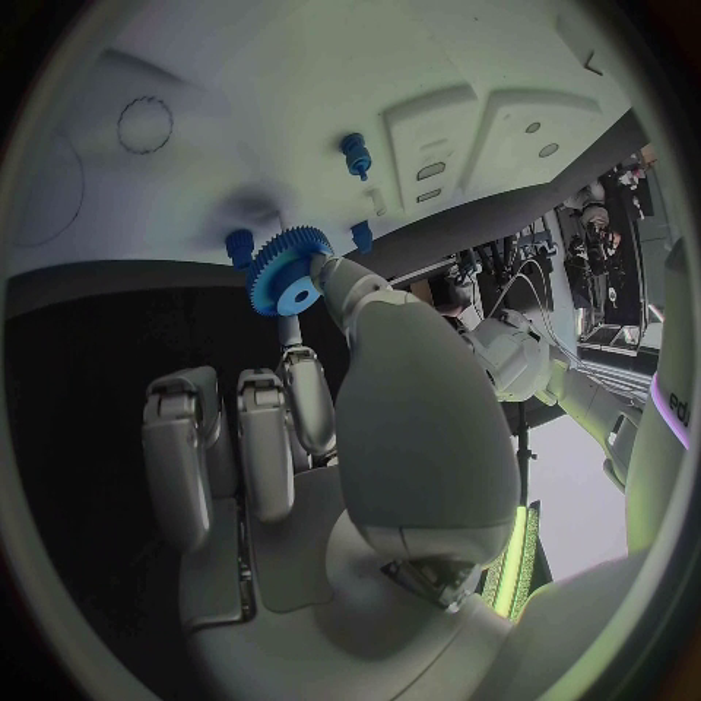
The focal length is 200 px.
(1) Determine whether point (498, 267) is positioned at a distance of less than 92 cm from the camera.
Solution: Yes.
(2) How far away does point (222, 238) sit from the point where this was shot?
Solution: Estimated at 12.7 cm.
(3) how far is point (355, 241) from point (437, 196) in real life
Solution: It comes to 9.2 cm.
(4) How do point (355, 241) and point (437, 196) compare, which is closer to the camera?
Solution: Point (437, 196), it seems.
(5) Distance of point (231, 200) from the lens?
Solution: Approximately 9.7 cm.
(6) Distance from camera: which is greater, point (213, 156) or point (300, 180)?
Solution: Point (300, 180) is farther.
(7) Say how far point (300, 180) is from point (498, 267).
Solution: Looks like 78.7 cm.
